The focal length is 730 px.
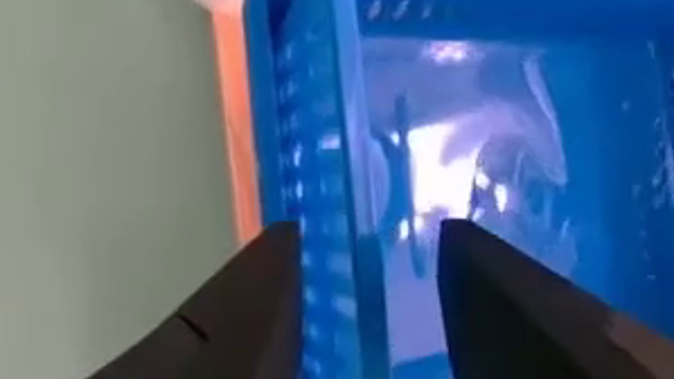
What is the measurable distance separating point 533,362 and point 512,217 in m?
0.15

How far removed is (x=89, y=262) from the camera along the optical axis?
9.55 inches

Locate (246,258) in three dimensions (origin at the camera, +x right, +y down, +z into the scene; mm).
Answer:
(-11, 8, 92)

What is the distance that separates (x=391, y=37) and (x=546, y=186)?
0.221 ft

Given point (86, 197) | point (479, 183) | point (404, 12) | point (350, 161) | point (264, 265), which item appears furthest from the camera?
point (86, 197)

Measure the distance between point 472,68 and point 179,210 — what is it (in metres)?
0.11

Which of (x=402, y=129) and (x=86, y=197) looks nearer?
(x=402, y=129)

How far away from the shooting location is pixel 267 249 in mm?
94

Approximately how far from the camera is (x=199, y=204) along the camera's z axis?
25.2 cm

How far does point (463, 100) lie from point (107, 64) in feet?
0.40

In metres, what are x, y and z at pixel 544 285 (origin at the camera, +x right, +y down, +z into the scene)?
(0.024, 0.011, 0.086)

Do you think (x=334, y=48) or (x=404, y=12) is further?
(x=404, y=12)

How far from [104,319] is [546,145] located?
0.495 feet

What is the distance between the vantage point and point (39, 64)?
243 mm

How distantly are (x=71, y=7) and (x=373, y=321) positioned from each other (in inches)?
7.10

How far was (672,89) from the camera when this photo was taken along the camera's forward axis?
23.3 cm

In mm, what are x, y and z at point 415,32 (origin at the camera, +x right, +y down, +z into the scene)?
(21, -43, 199)

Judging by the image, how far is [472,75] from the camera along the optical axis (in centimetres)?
21.2

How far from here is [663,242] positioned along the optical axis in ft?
0.76

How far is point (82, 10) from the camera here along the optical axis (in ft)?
0.81

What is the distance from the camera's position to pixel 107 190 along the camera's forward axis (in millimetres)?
245

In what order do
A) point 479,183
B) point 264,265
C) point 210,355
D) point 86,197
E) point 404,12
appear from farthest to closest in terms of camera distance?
1. point 86,197
2. point 479,183
3. point 404,12
4. point 264,265
5. point 210,355
